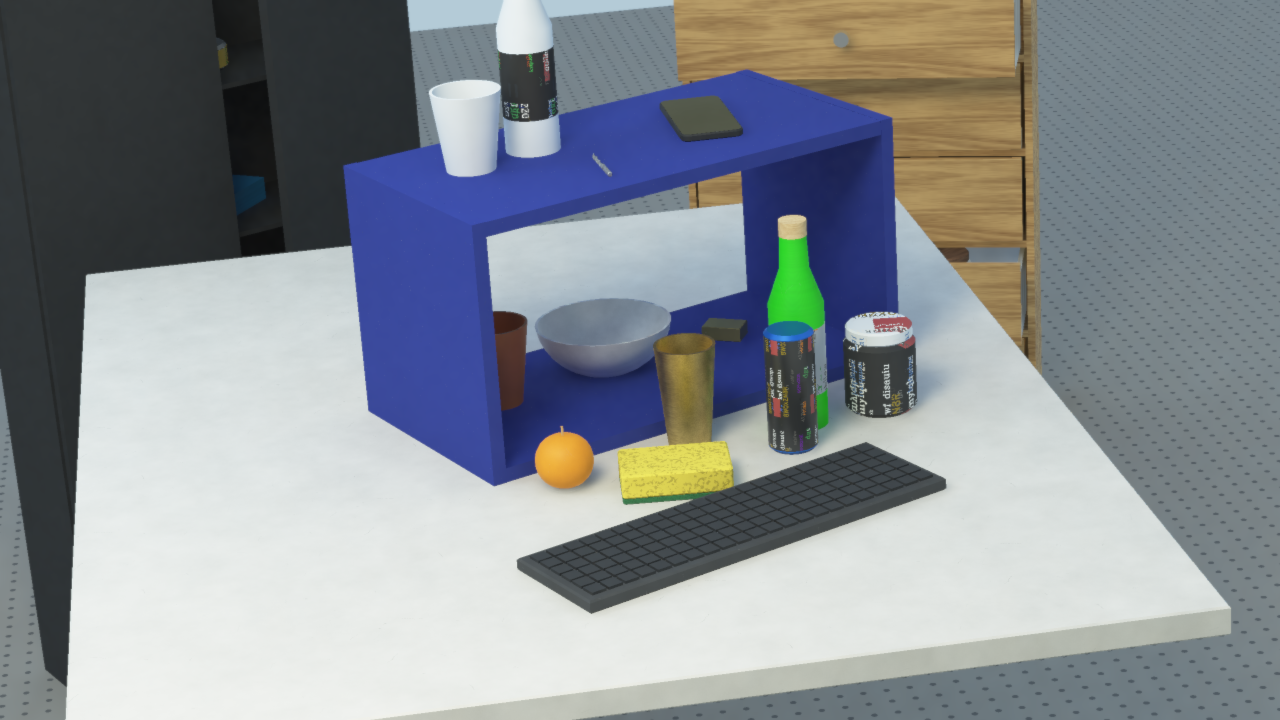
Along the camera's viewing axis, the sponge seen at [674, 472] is 10 ft out.
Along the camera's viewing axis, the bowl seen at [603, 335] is 11 ft out.
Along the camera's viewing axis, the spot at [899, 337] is 10 ft out.
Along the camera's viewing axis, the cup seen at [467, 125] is 10 ft out.
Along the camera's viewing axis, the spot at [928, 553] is 9 ft out.
